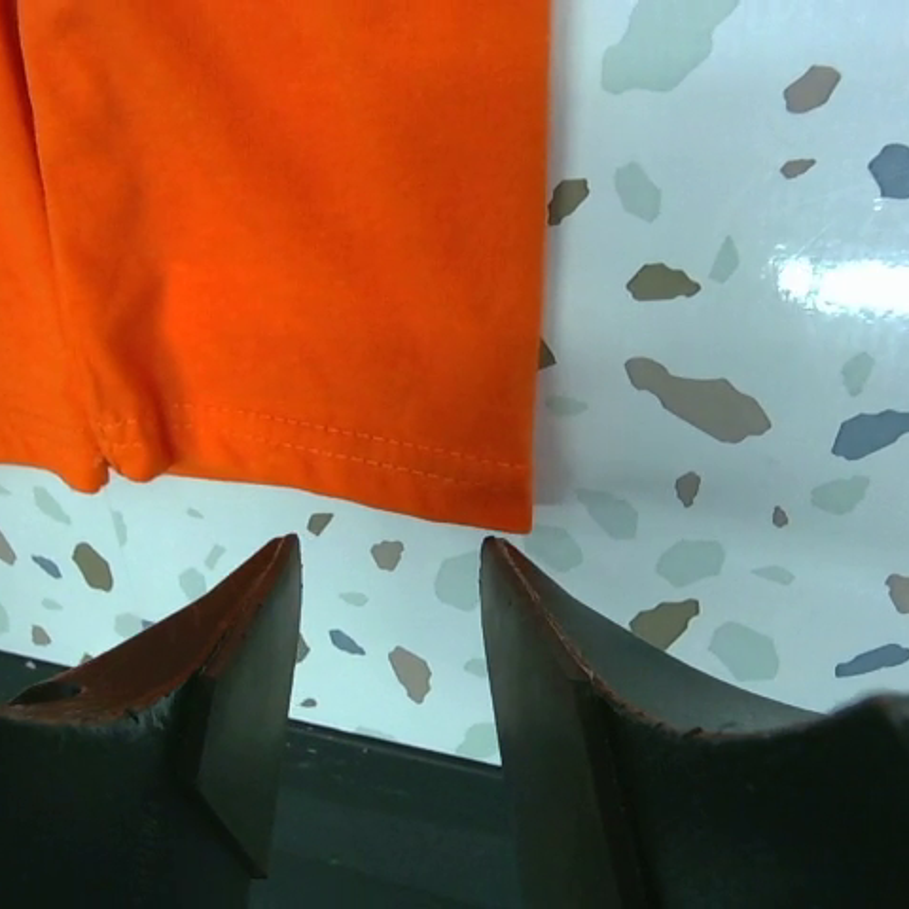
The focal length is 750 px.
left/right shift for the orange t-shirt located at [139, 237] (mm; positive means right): -58
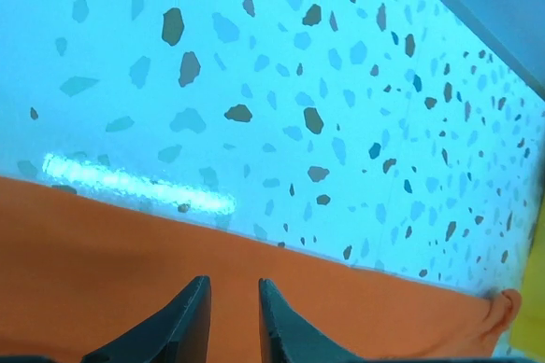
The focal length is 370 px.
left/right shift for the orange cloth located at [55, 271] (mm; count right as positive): -88
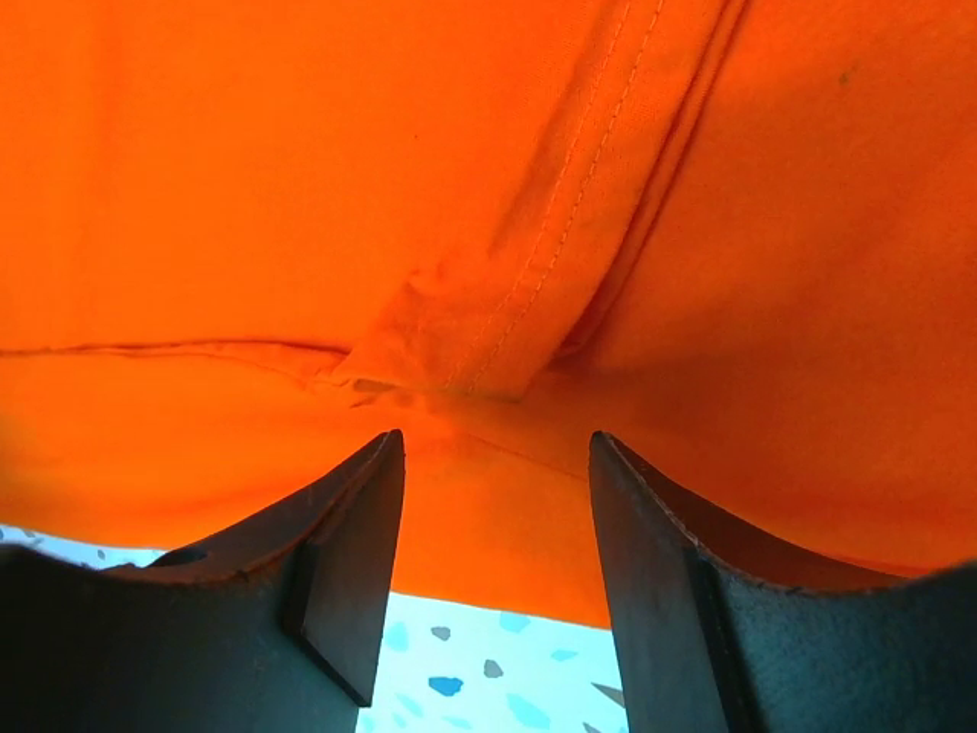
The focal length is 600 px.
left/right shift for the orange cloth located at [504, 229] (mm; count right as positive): 2
